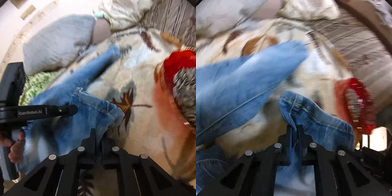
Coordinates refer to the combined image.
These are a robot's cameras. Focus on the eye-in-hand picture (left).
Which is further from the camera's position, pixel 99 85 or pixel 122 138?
pixel 99 85

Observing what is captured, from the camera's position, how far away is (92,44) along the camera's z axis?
509 mm

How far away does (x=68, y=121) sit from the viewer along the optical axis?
0.564 feet

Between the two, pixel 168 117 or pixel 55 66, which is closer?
pixel 168 117

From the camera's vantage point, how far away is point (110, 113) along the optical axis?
129mm

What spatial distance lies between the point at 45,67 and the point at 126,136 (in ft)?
1.83

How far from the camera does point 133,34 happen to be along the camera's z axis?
0.37m

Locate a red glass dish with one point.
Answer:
(186, 63)

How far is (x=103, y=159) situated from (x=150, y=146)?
88mm

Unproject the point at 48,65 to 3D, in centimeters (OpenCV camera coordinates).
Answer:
(-29.2, -19.6, 47.1)

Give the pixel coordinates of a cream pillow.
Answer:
(122, 12)

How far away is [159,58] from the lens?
0.20m

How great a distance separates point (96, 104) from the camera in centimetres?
14.5

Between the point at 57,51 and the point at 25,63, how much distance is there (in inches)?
14.01

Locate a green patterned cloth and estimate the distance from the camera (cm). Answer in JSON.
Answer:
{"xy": [34, 81], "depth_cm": 51.6}

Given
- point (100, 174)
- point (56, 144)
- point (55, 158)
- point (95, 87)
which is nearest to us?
point (55, 158)

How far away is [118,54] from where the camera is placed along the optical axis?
0.830 feet

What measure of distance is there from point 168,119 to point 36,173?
0.587 feet

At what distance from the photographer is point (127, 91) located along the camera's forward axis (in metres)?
0.19

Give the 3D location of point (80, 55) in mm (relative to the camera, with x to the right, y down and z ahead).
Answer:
(-91, -228, 451)

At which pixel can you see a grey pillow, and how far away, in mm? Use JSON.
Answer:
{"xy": [59, 43], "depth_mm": 411}
